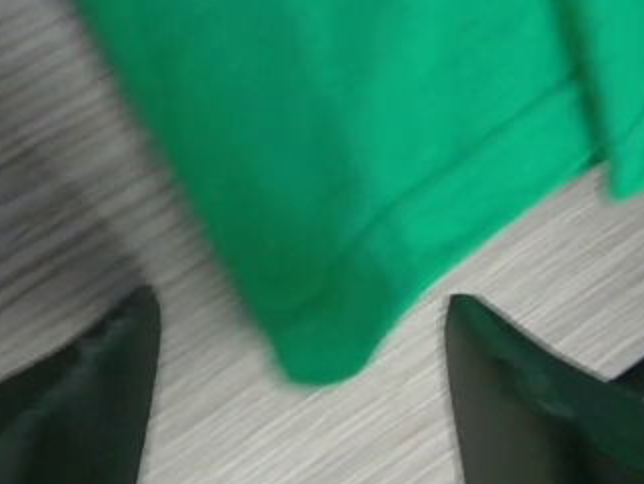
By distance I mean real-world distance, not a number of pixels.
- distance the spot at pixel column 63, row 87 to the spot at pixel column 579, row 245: 13.6 cm
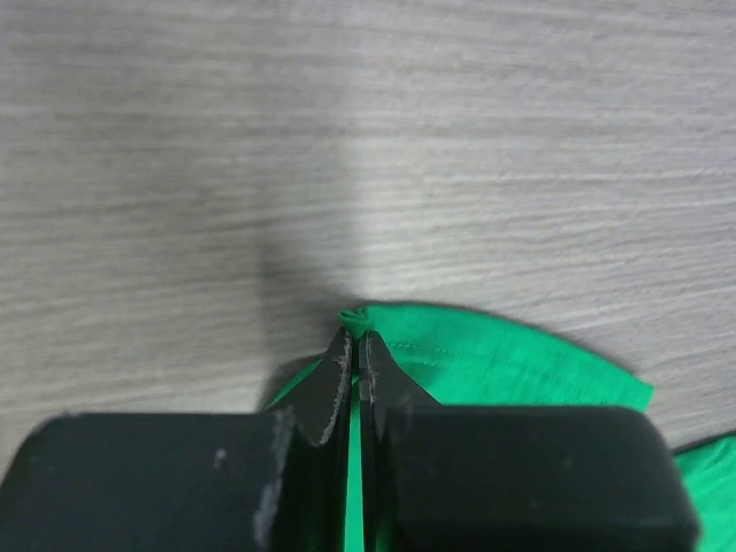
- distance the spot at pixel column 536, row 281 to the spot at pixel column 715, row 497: 21.3 cm
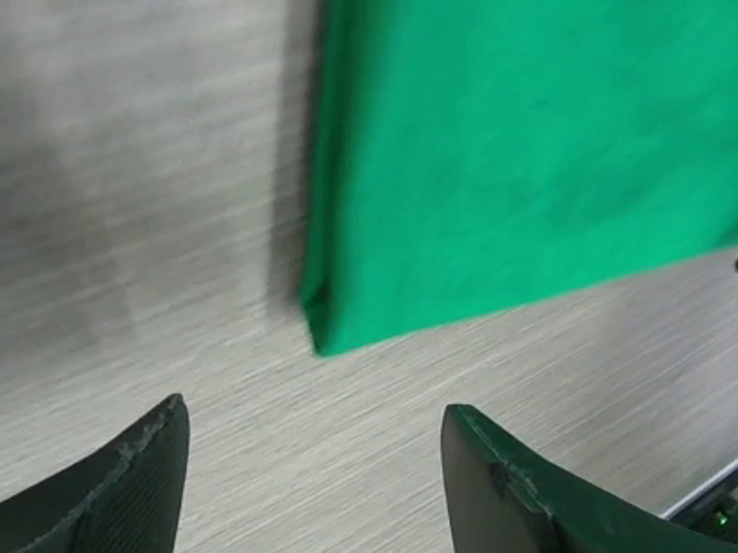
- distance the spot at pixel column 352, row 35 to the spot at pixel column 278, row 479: 13.0 cm
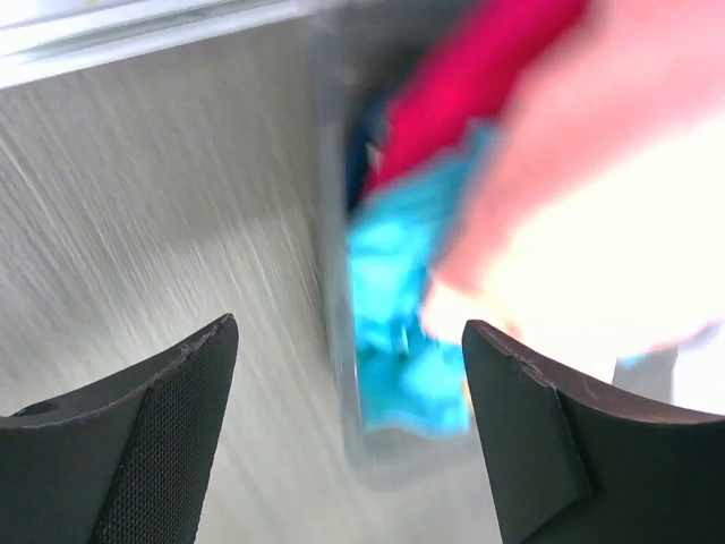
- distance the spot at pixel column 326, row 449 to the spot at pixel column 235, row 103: 27.0 cm
